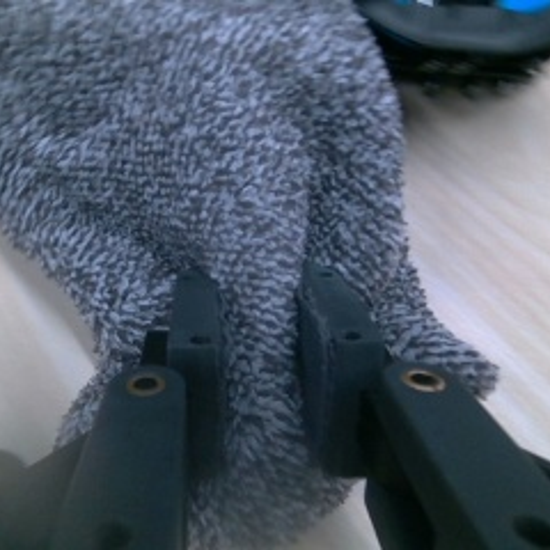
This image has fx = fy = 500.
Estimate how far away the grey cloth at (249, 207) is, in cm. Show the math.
Real size ≈ 6.8 cm
Endpoints: (64, 288), (401, 142)
Size in the image = sqrt((401 - 64)^2 + (288 - 142)^2) = 367 px
Distance = focal length * real size / size in the image = 500 * 6.8 / 367 = 9.3 cm
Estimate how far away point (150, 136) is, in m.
0.091
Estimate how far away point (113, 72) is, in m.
0.092
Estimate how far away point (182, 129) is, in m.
0.090
